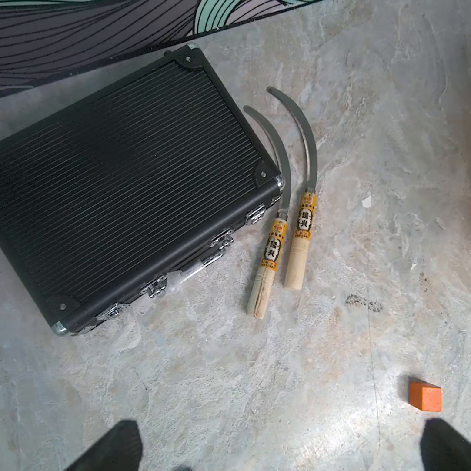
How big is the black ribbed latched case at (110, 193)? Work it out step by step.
True size: about 29.2 cm
Opposite edges: (8, 258), (240, 112)
Apparent size = sqrt((240 - 8)^2 + (258 - 112)^2) = 274 px
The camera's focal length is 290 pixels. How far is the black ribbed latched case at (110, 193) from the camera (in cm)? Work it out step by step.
Distance from the camera = focal length * true size / apparent size = 290 * 29.2 / 274 = 30.9 cm
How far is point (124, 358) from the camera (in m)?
0.362
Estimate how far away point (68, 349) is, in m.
0.354
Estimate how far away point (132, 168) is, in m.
0.332
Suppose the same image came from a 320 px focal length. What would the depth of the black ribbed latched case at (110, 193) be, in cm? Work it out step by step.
Distance from the camera = focal length * true size / apparent size = 320 * 29.2 / 274 = 34.1 cm
